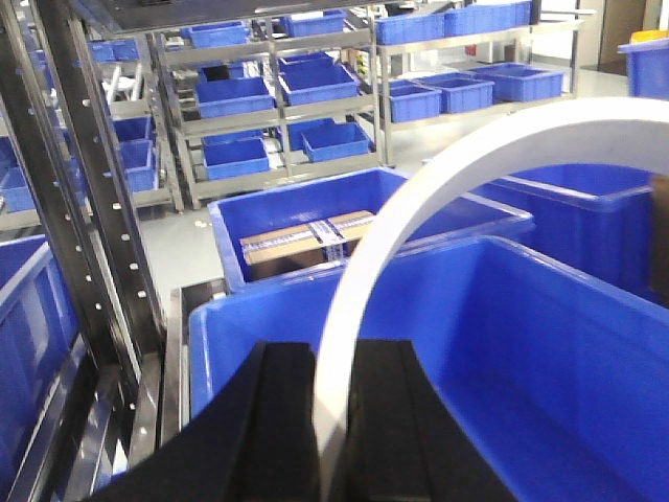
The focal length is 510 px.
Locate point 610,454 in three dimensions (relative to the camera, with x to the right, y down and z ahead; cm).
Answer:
(23.6, 18.8, 42.8)

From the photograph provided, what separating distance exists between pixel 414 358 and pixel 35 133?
71.5 centimetres

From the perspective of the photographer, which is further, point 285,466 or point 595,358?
point 595,358

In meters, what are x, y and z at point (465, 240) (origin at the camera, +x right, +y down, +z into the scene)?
(0.155, 0.015, 0.567)

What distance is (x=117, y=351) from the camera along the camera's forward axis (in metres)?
0.799

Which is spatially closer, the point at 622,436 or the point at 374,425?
the point at 374,425

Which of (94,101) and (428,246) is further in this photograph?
(94,101)

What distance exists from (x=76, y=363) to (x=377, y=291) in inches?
19.48

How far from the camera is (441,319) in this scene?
589 millimetres

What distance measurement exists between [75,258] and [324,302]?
417 mm

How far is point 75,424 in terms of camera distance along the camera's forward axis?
0.691m

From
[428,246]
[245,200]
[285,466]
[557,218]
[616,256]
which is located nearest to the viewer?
[285,466]

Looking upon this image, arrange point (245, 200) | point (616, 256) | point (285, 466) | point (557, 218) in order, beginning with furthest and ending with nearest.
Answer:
point (245, 200) > point (557, 218) > point (616, 256) > point (285, 466)

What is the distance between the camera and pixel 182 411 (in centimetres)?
66.0

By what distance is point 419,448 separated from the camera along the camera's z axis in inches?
2.94

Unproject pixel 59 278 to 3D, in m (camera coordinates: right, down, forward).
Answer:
(-0.406, 0.081, 0.801)

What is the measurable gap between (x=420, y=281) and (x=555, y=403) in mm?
173

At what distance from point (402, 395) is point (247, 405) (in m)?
0.026

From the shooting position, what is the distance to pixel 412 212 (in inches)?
4.00

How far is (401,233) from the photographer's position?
10.3 cm

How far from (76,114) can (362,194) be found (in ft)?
1.765

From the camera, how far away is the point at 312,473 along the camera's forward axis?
73 millimetres

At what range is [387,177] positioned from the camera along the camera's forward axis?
1.003 meters
